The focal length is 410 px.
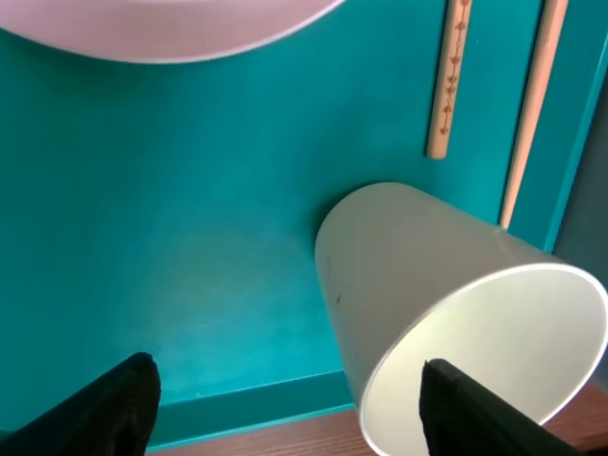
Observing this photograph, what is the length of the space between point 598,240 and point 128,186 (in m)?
0.19

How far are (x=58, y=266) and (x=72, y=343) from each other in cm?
4.0

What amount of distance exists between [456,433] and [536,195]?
0.15 meters

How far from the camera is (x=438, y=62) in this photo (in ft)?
0.52

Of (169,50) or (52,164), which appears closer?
(169,50)

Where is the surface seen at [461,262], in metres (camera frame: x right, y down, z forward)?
(0.040, 0.009, 0.107)

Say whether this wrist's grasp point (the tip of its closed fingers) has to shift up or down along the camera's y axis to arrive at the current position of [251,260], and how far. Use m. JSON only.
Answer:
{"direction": "up", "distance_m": 0.020}

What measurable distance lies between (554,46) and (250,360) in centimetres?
19.0

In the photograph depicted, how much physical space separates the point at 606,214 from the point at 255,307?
0.510 feet

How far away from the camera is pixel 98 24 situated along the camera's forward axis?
116 mm

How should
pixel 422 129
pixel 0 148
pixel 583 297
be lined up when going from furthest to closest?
1. pixel 422 129
2. pixel 0 148
3. pixel 583 297

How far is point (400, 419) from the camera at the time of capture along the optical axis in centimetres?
13.2

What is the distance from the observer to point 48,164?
14.2cm

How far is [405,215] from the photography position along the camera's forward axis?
0.14 metres

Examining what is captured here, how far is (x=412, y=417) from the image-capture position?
0.14 m

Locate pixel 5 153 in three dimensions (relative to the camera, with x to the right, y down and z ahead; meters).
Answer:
(-0.103, -0.026, 0.138)

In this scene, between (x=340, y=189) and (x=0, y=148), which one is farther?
(x=340, y=189)

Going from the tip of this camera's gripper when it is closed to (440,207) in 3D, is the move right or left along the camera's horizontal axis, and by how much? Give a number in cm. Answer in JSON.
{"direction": "right", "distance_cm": 5.1}

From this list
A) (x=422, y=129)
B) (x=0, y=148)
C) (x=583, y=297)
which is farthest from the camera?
(x=422, y=129)

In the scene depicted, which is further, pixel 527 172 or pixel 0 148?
pixel 527 172

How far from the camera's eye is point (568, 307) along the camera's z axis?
12.3cm

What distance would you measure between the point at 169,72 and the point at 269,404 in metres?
0.17

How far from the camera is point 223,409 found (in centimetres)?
20.9

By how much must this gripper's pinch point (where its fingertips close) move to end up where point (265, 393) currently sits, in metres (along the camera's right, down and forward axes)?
(-0.017, 0.053, 0.121)

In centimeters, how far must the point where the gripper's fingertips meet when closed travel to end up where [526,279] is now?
8.6

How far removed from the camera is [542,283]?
12.6 cm

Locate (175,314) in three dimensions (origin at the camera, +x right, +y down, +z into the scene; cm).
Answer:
(-5.8, 3.9, 18.3)
